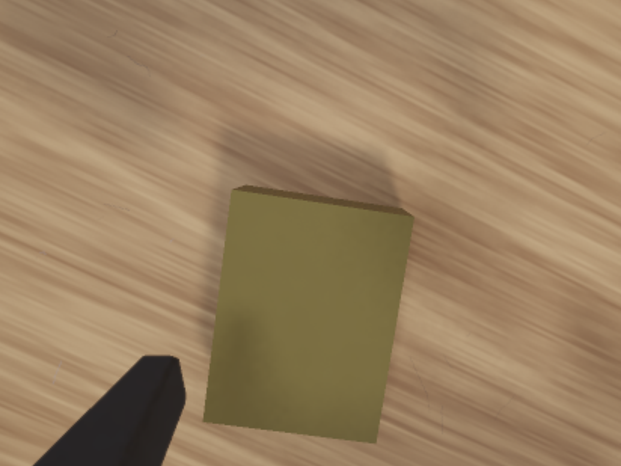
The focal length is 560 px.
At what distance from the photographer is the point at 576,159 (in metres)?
0.18

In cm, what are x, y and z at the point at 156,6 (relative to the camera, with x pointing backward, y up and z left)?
(-18.0, 7.1, 4.8)

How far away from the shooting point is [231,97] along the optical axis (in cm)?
18.3

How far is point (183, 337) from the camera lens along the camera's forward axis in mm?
194

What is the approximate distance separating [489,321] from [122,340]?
4.95 inches

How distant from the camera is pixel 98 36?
0.18 metres

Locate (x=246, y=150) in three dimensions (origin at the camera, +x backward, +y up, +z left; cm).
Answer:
(-18.5, 2.7, 2.1)

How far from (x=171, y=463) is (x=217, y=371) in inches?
2.26

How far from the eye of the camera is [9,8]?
0.18 m

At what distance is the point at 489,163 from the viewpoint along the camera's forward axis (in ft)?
0.60

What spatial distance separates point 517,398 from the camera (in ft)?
0.63

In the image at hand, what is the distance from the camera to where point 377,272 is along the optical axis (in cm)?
16.0

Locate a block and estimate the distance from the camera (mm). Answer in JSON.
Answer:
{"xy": [306, 314], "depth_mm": 163}
